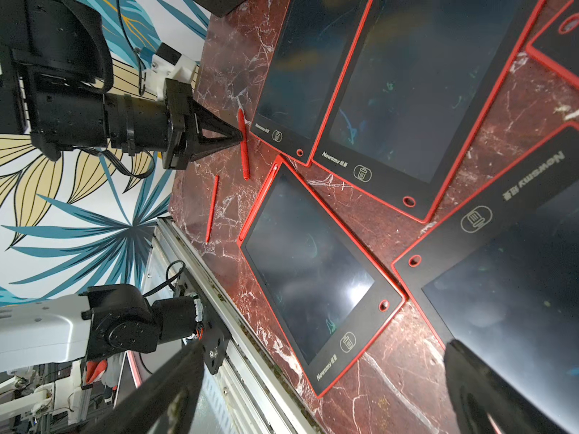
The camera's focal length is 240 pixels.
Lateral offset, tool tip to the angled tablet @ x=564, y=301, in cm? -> 13.8 cm to the right.
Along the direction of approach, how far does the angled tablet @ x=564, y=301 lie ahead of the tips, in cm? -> About 4.3 cm along the axis.
